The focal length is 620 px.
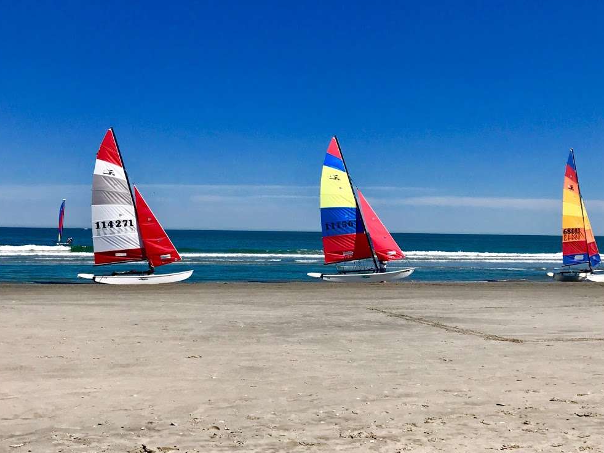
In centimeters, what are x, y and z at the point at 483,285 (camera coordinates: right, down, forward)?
(807, 265, 2744)

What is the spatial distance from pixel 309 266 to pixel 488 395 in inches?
1402

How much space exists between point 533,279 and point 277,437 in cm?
3051

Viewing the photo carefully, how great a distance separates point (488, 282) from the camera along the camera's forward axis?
100 feet

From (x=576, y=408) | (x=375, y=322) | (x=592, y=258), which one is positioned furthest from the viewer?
(x=592, y=258)

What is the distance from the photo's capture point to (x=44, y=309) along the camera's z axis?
16.0 meters

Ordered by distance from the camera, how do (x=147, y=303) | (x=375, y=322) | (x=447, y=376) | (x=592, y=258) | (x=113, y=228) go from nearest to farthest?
(x=447, y=376), (x=375, y=322), (x=147, y=303), (x=113, y=228), (x=592, y=258)

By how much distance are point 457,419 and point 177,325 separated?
825 centimetres

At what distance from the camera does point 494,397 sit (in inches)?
278

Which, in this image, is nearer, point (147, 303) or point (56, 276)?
point (147, 303)

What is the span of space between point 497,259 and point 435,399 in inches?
2222

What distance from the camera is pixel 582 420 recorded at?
20.1 feet

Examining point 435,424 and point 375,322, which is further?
point 375,322

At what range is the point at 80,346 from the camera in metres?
10.3

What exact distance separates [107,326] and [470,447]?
925cm

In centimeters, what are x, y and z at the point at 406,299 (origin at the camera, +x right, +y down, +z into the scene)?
(342, 238, 2011)

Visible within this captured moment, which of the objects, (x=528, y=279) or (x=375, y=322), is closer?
(x=375, y=322)

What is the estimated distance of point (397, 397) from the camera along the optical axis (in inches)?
279

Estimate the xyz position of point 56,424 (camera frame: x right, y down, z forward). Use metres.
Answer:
(-2.39, 1.93, 6.04)

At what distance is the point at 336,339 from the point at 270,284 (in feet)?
55.1

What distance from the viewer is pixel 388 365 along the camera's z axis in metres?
8.89

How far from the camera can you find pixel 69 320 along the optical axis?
13.6m

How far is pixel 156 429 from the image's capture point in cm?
593
